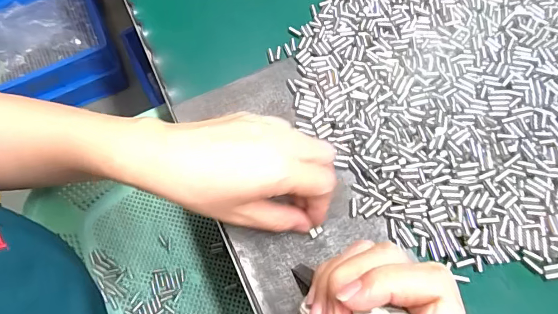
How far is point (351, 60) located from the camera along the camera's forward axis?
0.336 m

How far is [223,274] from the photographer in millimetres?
413

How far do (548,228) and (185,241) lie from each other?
12.12 inches

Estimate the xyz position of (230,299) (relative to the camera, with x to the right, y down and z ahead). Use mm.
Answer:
(-49, 138, 406)

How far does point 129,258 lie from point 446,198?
0.304 m

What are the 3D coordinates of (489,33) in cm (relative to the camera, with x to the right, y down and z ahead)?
(17.4, -10.5, 35.3)

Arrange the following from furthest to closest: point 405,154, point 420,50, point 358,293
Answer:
1. point 420,50
2. point 405,154
3. point 358,293

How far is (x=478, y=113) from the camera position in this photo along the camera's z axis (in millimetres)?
323

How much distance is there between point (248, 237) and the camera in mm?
287

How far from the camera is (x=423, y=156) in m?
0.303

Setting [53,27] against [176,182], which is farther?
[53,27]

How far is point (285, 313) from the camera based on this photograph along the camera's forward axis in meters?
0.268

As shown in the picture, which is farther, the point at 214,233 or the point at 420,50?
the point at 214,233

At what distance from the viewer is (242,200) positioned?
9.52 inches

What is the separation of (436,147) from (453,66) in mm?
81

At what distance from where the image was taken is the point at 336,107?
12.56 inches

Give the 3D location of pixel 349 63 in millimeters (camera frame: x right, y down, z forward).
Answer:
(56, -78, 335)

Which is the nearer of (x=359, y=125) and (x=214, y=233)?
(x=359, y=125)

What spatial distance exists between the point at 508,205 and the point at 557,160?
54 millimetres

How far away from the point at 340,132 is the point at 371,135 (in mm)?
23

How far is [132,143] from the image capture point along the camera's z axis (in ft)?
0.817

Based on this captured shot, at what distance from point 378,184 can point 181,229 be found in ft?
0.740

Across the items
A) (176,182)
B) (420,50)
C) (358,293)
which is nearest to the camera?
(358,293)
